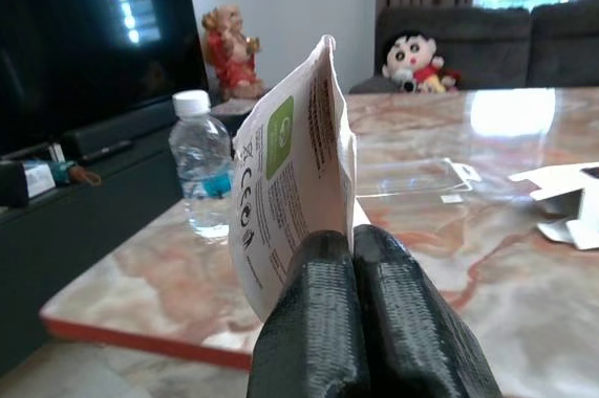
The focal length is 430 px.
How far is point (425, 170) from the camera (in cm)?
54.8
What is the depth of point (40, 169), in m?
1.06
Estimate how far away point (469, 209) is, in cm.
43.9
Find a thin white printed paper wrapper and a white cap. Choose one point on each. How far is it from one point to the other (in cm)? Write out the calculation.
Thin white printed paper wrapper: at (293, 189), depth ≈ 13.2 cm
White cap: at (190, 103), depth ≈ 37.9 cm
Difference across the image ≈ 13.7 cm
Depth difference = 37.9 - 13.2 = 24.7 cm
Total distance = √(difference across the image² + depth difference²) = √(13.7² + 24.7²) = 28.2 cm
